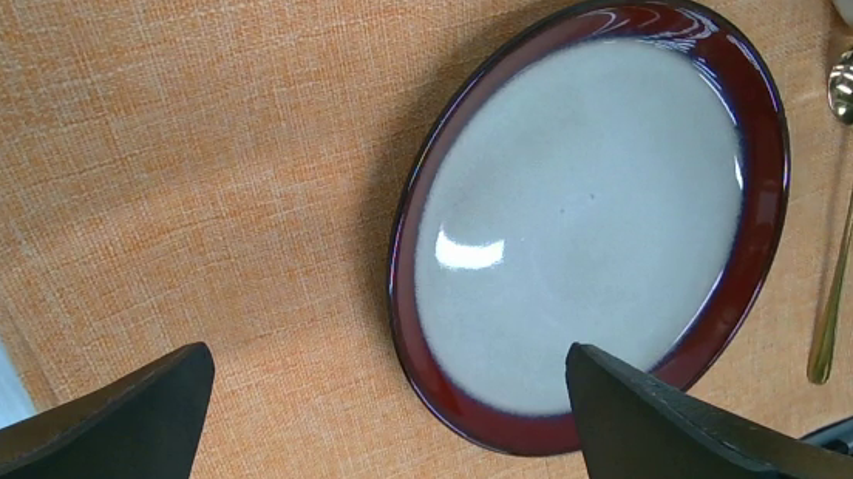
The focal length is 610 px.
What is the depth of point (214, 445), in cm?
24.2
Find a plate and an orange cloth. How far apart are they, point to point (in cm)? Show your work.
Plate: at (594, 200), depth ~ 25.9 cm
Orange cloth: at (170, 108), depth ~ 19.1 cm
Offset across the image ~ 15.8 cm
Depth offset = 25.9 - 19.1 = 6.8 cm
Total distance = sqrt(offset across the image**2 + depth offset**2) = sqrt(15.8**2 + 6.8**2) = 17.2 cm
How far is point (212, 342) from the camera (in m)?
0.229
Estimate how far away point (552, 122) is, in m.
0.238
